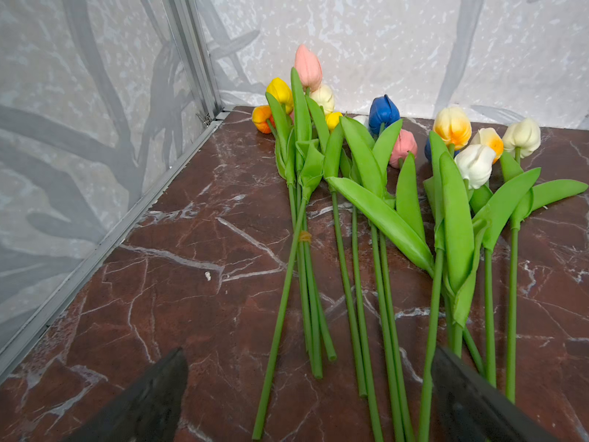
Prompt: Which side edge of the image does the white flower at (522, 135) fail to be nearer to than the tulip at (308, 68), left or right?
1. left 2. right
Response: 1.

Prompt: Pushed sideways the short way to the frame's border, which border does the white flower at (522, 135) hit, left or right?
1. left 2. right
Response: 2.

